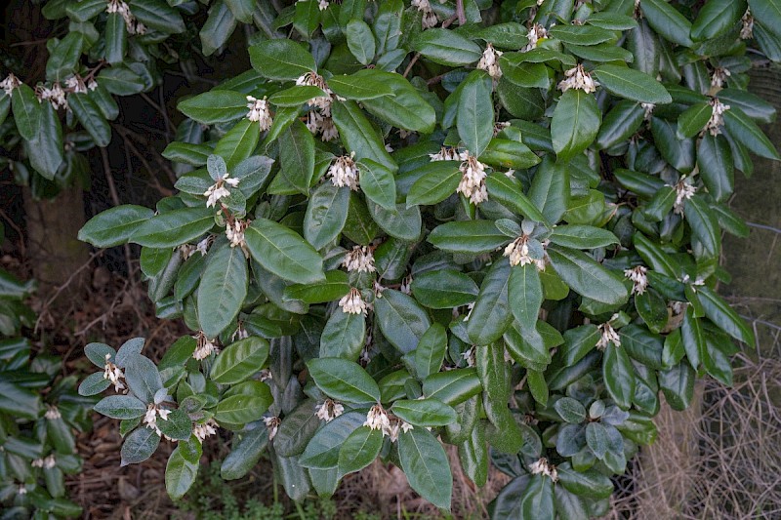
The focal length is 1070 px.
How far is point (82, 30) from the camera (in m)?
1.154
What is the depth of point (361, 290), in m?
0.941
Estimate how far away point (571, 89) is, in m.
0.917
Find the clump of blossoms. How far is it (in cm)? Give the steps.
Pixel: (472, 180)
Edge pixels: (470, 155), (475, 204)
Size in pixels = sqrt((475 - 470)^2 + (204 - 155)^2) = 49 px
Real size: about 4.0 cm
Depth = focal length * real size / size in pixels = 1070 * 4.0 / 49 = 87.3 cm
